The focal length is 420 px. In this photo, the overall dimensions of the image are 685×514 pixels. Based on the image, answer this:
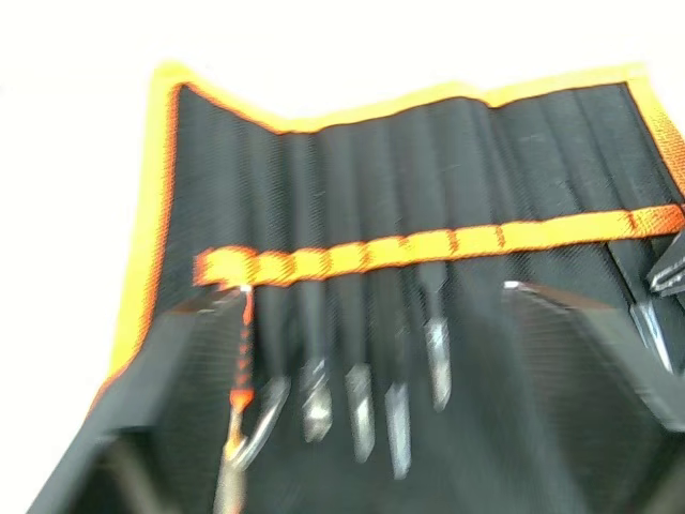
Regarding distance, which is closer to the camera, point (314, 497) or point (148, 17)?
point (314, 497)

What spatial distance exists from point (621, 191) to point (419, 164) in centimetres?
7.4

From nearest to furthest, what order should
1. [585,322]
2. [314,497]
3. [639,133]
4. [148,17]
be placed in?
[585,322] → [314,497] → [639,133] → [148,17]

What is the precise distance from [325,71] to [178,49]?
3.38 inches

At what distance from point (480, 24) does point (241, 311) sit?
17.8 centimetres

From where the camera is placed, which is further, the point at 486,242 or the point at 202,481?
the point at 486,242

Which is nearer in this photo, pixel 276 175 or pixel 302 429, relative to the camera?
pixel 302 429

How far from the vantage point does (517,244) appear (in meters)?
0.146

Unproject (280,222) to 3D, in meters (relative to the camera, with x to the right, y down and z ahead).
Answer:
(-0.023, -0.013, 0.157)

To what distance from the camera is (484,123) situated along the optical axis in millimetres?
168

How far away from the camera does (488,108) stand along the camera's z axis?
0.568ft

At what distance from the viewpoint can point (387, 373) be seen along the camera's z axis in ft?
0.444

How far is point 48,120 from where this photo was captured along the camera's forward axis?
0.711ft

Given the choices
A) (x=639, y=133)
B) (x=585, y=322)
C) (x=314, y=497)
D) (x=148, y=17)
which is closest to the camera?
(x=585, y=322)

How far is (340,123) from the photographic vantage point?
0.592 feet

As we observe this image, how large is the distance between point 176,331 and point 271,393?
2.65 inches

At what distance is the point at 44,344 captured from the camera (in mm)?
166

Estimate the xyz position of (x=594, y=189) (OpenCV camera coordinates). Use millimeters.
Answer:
(92, -25, 153)

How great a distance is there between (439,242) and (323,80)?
0.338ft

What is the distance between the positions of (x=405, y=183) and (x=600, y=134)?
0.260 feet

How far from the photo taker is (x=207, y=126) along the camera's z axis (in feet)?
0.542

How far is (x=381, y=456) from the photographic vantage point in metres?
0.126

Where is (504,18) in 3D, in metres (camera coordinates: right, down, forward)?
(0.078, -0.114, 0.199)
